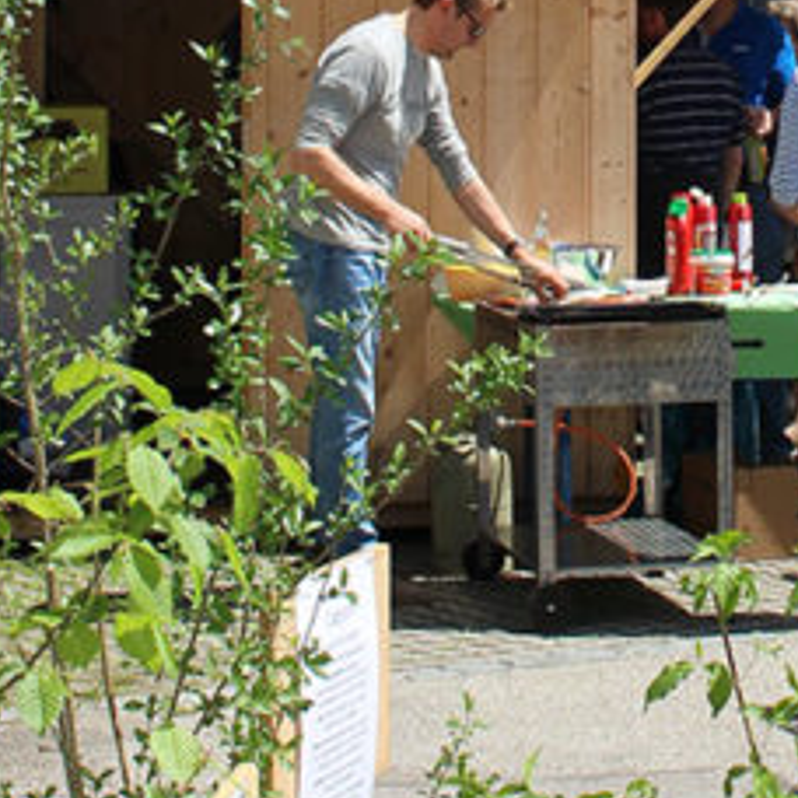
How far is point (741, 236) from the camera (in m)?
10.188
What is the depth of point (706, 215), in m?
9.820
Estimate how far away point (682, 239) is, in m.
9.750
